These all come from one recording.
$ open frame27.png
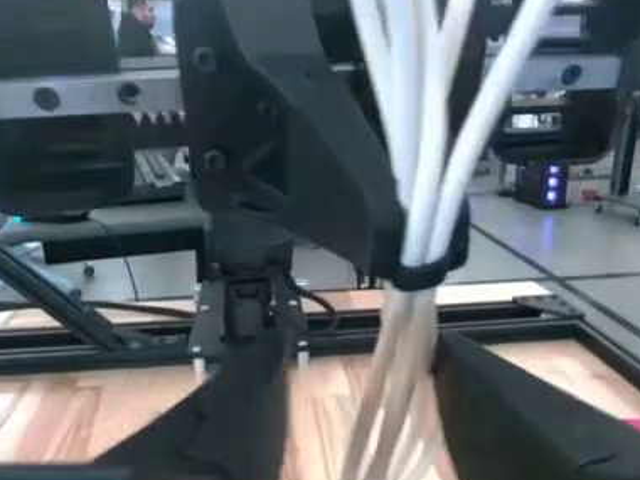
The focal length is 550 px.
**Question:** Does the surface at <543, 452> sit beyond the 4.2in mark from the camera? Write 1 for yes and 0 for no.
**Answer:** 0

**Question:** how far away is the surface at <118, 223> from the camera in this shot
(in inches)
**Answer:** Maybe 34.0in.

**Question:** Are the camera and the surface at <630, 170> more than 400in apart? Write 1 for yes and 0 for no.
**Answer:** 0

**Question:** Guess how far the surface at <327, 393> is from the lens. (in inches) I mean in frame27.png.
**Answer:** Around 20.1in.

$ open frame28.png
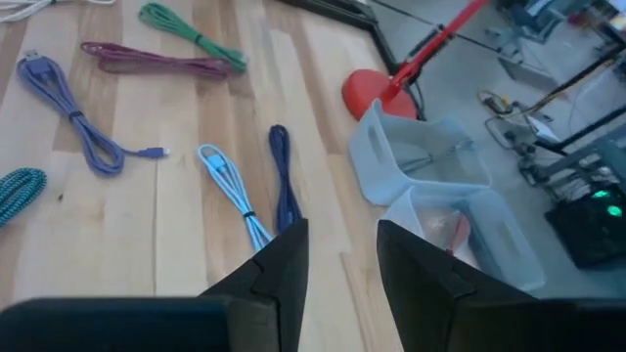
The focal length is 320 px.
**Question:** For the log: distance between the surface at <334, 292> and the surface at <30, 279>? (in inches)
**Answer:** Estimated: 10.4in.

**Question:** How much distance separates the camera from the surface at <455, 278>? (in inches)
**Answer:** Approximately 2.6in.

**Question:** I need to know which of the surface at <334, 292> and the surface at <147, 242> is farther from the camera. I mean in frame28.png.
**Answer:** The surface at <334, 292> is further away.

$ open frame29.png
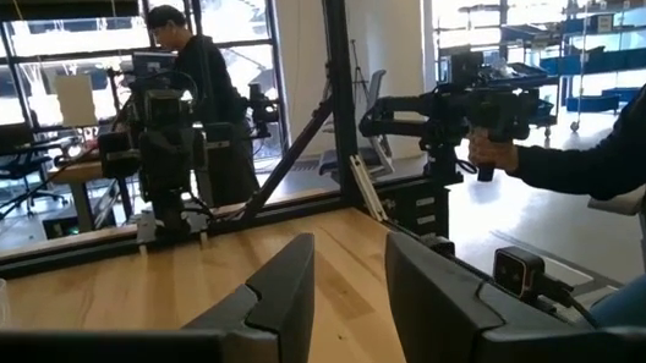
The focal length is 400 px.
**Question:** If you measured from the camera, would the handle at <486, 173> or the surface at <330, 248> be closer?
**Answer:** It's the surface at <330, 248>.

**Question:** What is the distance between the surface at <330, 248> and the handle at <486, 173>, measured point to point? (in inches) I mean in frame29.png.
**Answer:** Somewhere around 13.5in.

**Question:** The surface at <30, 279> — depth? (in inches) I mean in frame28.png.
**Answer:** Around 9.6in.

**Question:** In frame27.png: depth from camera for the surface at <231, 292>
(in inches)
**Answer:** 22.5in.

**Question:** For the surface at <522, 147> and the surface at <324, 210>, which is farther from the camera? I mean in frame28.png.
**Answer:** The surface at <522, 147> sits farther back.

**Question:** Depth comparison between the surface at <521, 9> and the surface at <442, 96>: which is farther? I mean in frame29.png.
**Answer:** The surface at <521, 9>, it's more distant.

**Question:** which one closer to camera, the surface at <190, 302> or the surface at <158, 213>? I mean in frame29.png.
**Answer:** Closer: the surface at <190, 302>

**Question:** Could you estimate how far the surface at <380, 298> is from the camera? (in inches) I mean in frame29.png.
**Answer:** Close to 18.8in.

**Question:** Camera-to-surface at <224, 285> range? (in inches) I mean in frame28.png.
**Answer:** Roughly 2.5in from the viewpoint.

